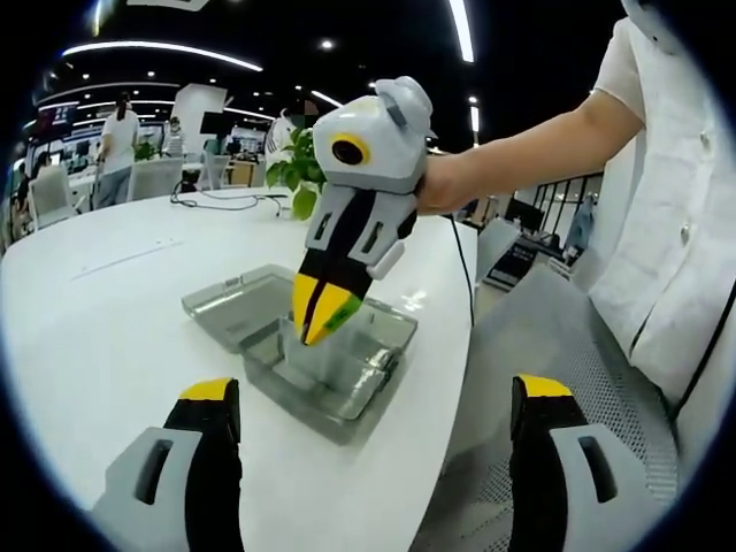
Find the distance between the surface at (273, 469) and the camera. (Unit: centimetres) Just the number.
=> 12.4
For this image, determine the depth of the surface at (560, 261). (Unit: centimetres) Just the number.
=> 217.1
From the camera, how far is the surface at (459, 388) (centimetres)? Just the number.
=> 25.0
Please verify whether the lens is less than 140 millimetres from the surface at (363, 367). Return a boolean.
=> False
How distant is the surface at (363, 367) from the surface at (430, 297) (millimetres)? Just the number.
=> 244
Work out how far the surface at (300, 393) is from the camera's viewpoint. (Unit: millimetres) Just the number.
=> 154
